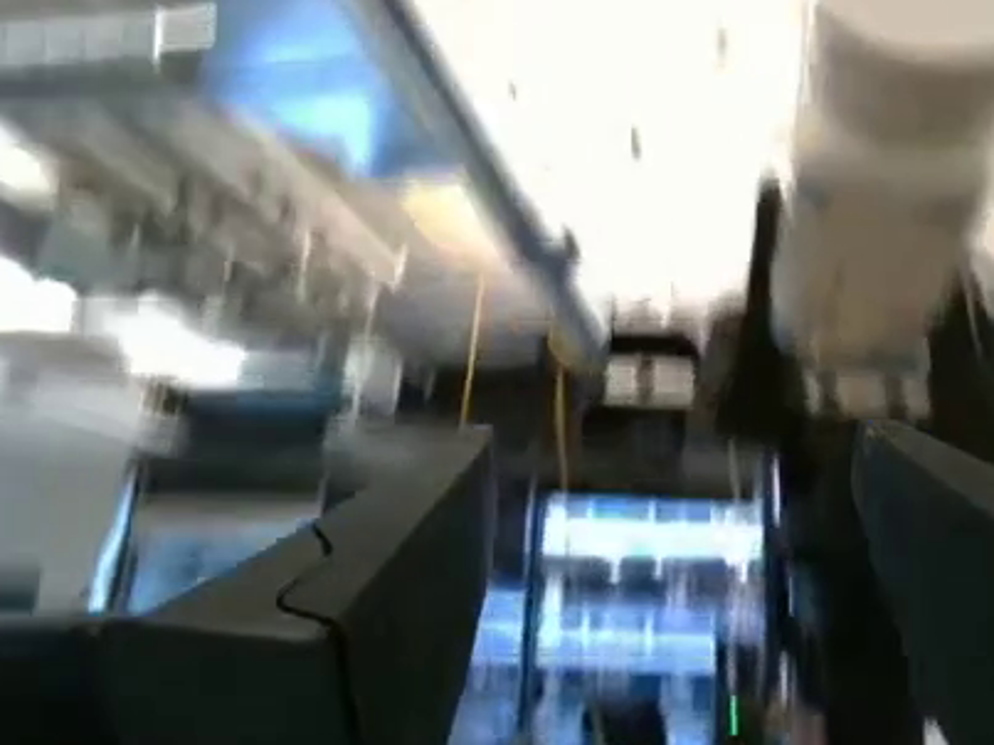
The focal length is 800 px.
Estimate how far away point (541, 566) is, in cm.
454.1
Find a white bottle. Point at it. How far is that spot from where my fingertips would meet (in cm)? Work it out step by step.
Where the fingertips would meet: pixel (674, 458), depth ≈ 11.0 cm
White bottle: pixel (933, 6), depth ≈ 13.7 cm
Ahead = object depth - fingertip depth = 13.7 - 11.0 = 2.7 cm
Right of the fingertips ≈ 4.8 cm
Down from the fingertips ≈ -7.3 cm
Total distance = sqrt(ahead^2 + right^2 + down^2) = sqrt(2.7^2 + 4.8^2 + (-7.3)^2) = 9.1 cm
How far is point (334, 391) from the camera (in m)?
5.143
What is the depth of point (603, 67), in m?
2.248
